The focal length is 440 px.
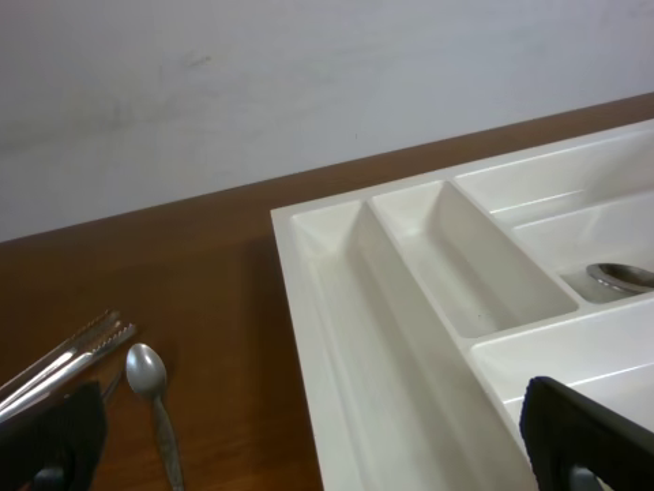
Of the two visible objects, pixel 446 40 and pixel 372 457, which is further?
pixel 446 40

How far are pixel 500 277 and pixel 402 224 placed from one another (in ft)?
0.405

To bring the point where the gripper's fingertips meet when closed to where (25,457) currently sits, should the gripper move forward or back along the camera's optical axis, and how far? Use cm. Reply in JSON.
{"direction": "back", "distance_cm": 2.6}

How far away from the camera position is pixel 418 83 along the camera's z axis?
0.596 m

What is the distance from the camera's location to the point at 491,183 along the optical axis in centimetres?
44.1

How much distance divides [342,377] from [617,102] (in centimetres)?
60.6

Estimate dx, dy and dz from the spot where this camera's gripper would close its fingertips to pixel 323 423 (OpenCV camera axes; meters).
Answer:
(0.001, 0.056, 0.129)

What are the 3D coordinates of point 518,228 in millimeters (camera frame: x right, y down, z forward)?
(152, -14, 355)

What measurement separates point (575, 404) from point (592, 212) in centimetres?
33.3

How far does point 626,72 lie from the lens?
640mm

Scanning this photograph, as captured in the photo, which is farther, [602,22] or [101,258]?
[602,22]

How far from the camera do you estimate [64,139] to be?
0.550 m

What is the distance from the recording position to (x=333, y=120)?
59.9 cm

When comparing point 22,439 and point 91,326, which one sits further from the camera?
point 91,326

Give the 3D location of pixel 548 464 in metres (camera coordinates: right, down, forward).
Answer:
(0.043, 0.043, 0.087)

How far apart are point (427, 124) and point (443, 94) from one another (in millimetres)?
44

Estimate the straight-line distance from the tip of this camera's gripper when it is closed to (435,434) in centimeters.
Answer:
19.9

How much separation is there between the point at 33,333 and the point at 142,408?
180 millimetres

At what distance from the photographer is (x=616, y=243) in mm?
372

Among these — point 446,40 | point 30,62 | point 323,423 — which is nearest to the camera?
point 323,423

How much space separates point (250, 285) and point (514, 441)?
0.275 m

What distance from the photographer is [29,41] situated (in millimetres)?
493

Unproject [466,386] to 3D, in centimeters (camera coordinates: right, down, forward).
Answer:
(7.7, 7.8, 24.7)

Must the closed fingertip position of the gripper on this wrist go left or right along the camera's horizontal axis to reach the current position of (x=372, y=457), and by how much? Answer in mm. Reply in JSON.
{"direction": "right", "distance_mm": 30}

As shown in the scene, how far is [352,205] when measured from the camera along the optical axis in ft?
1.388

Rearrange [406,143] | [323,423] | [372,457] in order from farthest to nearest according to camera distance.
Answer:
[406,143] > [372,457] > [323,423]

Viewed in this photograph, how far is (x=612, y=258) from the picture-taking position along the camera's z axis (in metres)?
0.372
